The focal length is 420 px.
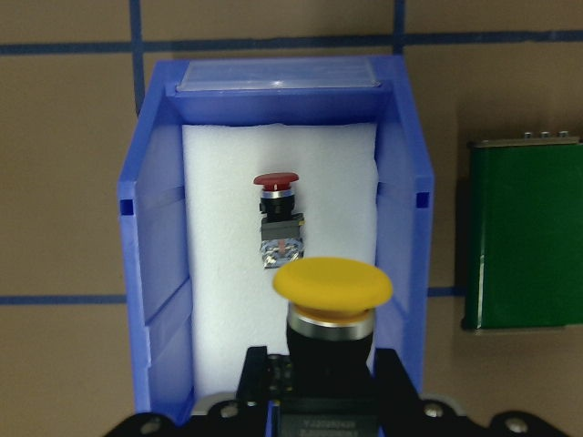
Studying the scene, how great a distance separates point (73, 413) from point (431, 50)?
510 millimetres

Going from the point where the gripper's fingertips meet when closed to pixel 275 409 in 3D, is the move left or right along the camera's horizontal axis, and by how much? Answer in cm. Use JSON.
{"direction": "left", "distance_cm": 1.7}

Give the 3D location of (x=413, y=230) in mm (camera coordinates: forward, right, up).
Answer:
(272, 77, -7)

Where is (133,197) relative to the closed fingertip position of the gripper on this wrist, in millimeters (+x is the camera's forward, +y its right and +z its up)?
(109, -115, 72)

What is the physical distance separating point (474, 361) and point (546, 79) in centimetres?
28.4

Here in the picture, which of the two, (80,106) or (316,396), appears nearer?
(316,396)

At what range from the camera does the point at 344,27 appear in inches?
15.10

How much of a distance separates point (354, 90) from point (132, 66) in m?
0.209

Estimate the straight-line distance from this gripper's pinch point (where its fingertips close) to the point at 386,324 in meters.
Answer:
0.184

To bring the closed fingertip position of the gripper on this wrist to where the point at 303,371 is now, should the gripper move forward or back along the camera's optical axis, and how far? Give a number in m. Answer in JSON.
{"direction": "back", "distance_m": 0.027}

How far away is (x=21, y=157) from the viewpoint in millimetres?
402

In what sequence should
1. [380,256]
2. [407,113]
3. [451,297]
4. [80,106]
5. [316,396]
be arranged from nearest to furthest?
1. [316,396]
2. [407,113]
3. [380,256]
4. [80,106]
5. [451,297]

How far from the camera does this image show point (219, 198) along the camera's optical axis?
1.233 ft

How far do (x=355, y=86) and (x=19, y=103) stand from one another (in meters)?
0.311

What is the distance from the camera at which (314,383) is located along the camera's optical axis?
127 mm

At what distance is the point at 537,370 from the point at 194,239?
0.373m

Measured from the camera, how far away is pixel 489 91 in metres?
0.393

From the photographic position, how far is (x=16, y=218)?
411 millimetres

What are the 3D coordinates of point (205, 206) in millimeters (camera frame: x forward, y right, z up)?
(377, -79, 13)

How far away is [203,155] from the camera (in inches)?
14.55

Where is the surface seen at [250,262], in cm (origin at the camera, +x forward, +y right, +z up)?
(38.6, -3.9, -3.9)

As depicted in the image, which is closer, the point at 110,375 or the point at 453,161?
the point at 453,161

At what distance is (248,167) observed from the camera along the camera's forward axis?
0.372 metres

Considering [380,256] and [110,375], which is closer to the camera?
[380,256]

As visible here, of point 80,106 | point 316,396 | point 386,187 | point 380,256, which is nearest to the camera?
point 316,396

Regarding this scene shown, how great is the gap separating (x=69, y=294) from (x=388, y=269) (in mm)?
314

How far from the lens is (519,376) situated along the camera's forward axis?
1.433ft
